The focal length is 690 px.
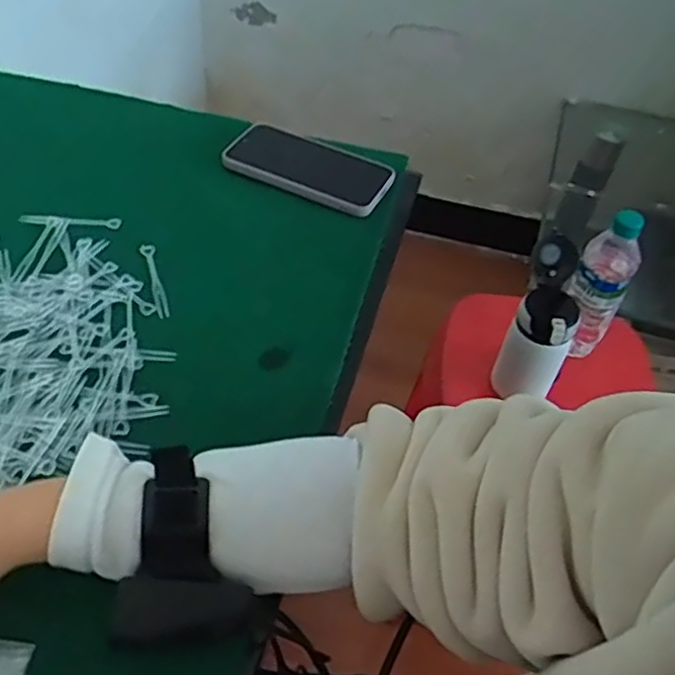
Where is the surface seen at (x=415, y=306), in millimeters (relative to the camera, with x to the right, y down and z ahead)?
(179, -71, 1580)

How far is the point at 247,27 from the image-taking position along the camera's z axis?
59.04 inches

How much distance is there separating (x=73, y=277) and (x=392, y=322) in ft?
3.497

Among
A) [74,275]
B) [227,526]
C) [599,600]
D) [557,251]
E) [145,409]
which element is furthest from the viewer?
[557,251]

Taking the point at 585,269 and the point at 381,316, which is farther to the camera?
the point at 381,316

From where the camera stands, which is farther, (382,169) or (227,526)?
(382,169)

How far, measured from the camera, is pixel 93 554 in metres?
0.359

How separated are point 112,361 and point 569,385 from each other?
2.503 feet

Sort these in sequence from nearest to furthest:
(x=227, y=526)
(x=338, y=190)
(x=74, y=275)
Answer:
(x=227, y=526), (x=74, y=275), (x=338, y=190)

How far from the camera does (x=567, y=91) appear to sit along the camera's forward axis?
1441 millimetres

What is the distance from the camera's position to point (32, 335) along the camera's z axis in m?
0.507

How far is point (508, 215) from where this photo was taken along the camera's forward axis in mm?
1667

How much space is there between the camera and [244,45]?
5.076 feet

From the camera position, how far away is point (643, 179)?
4.164 feet

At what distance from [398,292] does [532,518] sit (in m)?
1.276

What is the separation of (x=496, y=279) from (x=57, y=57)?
1.068m

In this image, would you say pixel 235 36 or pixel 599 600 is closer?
pixel 599 600

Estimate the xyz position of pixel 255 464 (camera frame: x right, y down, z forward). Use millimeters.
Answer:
(-47, 72, 391)

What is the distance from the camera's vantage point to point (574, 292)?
0.855 metres

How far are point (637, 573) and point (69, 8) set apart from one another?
106.9 centimetres

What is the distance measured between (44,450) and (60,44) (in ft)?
2.763

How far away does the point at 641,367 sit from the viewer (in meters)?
1.059

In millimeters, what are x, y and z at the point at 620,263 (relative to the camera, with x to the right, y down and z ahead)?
(343, -90, 839)
